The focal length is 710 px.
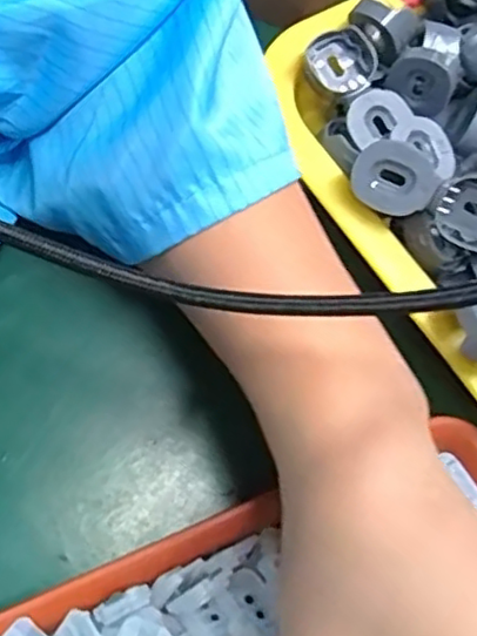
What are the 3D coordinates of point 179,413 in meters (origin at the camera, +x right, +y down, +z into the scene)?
(-0.022, 0.034, 0.260)

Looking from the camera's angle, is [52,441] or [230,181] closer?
[230,181]

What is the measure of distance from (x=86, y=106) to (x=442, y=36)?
0.471ft

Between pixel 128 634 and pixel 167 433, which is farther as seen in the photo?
pixel 167 433

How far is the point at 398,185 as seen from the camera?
10.03 inches

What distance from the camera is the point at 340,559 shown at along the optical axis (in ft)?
0.588

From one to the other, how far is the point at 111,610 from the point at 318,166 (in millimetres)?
168

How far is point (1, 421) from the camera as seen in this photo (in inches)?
9.74

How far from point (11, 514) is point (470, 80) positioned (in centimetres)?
23.4

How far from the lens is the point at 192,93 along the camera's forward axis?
8.47 inches

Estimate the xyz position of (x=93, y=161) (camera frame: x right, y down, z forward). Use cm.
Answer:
(-4.9, -5.3, 23.0)

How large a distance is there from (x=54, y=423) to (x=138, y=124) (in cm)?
10.9

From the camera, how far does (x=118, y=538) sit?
0.243 m

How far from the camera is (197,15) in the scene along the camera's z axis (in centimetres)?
22.2

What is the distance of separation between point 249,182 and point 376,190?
56mm

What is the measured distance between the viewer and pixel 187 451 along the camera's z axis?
0.841ft

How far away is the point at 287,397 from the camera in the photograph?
0.665 feet

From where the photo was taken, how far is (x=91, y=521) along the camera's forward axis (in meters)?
0.243

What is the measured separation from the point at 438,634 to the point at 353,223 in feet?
0.473

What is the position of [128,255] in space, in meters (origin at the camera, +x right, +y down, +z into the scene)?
(-0.038, -0.022, 0.242)

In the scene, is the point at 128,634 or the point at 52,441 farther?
the point at 52,441
